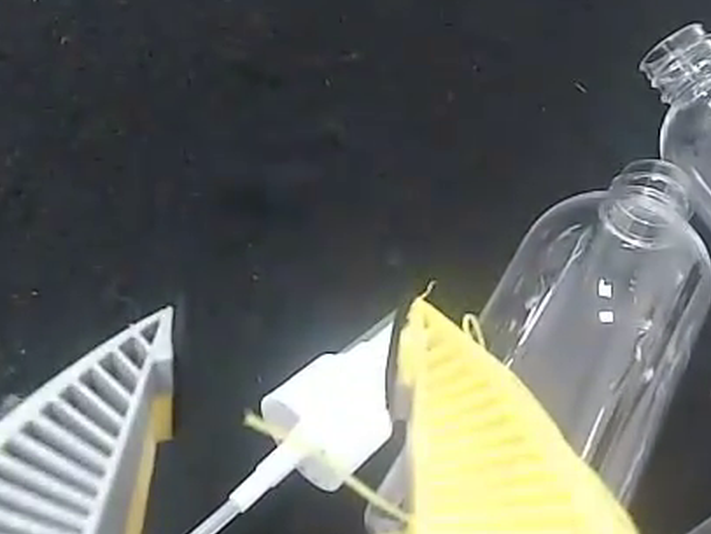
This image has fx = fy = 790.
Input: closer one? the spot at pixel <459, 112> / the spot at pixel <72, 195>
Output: spot at pixel <72, 195>
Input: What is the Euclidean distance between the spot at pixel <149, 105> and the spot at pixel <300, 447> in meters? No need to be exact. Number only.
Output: 0.10
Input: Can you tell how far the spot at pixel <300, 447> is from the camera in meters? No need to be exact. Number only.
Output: 0.18
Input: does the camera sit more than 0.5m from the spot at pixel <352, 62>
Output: no
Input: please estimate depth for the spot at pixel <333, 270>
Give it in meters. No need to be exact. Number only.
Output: 0.20
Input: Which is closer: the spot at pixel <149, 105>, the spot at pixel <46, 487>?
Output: spot at pixel <46, 487>
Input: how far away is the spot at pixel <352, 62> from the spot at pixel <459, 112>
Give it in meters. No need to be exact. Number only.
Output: 0.03
